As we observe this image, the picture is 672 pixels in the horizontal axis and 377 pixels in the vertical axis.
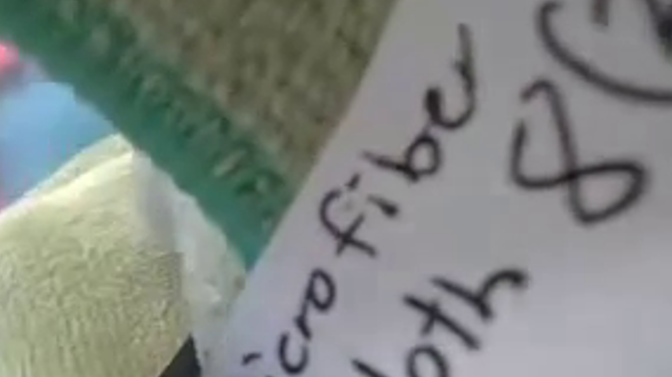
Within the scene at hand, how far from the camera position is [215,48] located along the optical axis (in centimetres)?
6.4

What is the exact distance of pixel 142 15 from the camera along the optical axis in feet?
0.203

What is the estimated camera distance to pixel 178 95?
0.065 meters

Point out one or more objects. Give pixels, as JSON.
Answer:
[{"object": "white label", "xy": [567, 229]}]

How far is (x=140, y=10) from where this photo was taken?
0.202 ft

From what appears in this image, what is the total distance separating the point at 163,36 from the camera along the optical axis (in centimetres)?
6.3
